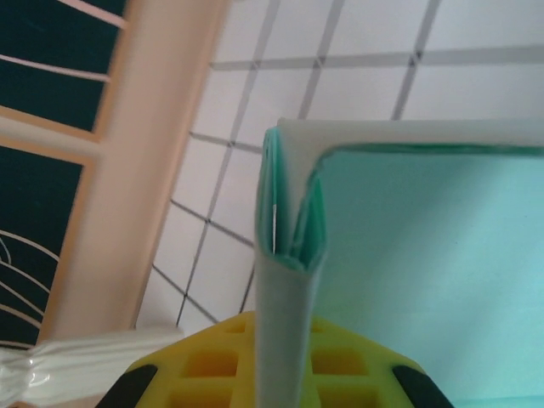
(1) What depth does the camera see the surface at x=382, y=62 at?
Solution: Roughly 28.7 cm.
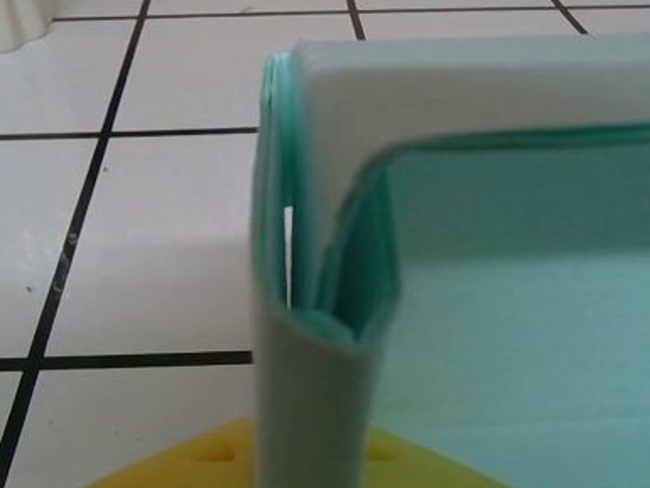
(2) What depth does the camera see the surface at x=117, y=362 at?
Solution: Roughly 15.9 cm.
